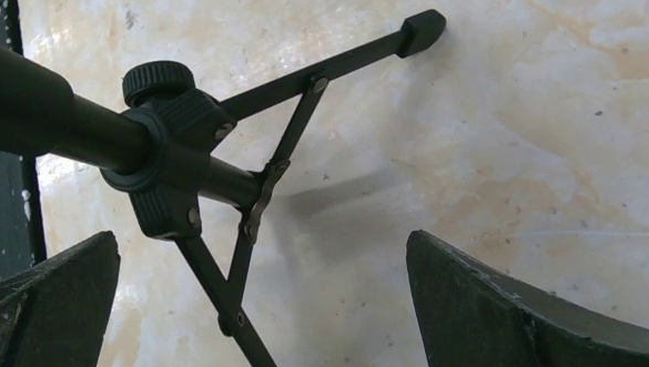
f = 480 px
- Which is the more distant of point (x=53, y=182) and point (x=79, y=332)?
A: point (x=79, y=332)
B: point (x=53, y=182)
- B
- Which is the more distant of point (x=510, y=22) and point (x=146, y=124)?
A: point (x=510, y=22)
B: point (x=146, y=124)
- A
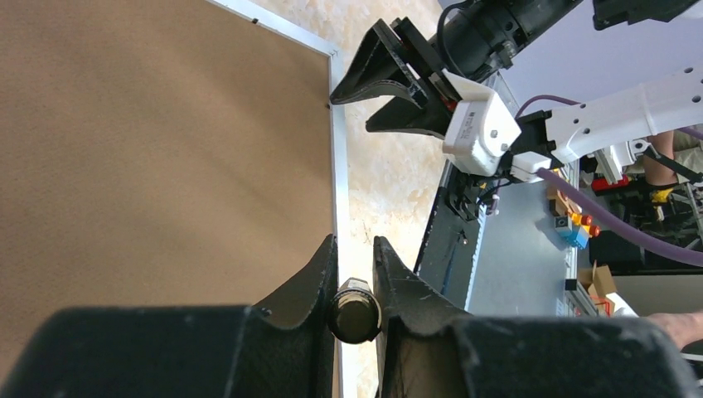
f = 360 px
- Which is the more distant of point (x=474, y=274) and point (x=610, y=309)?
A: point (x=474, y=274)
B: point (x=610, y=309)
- B
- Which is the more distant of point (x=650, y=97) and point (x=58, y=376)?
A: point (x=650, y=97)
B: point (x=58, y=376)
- A
